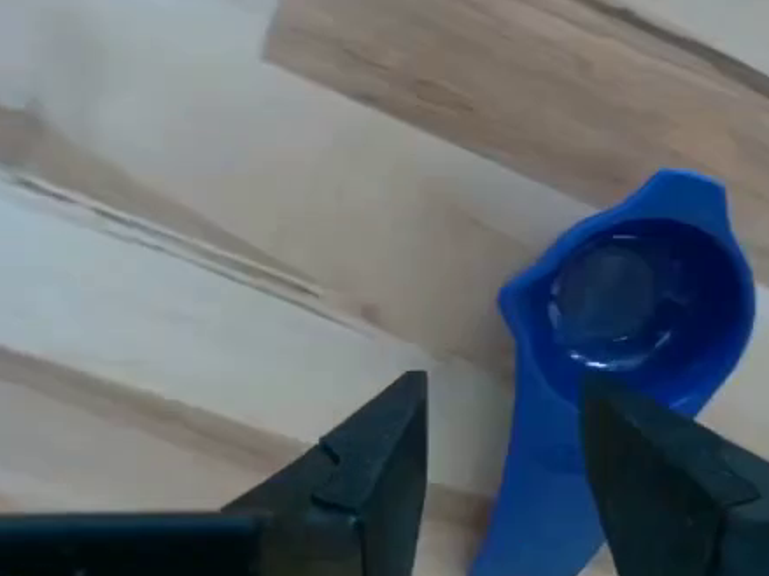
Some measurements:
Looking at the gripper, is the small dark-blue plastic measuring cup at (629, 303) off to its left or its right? right
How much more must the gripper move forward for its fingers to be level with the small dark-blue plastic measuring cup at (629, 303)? 40 mm
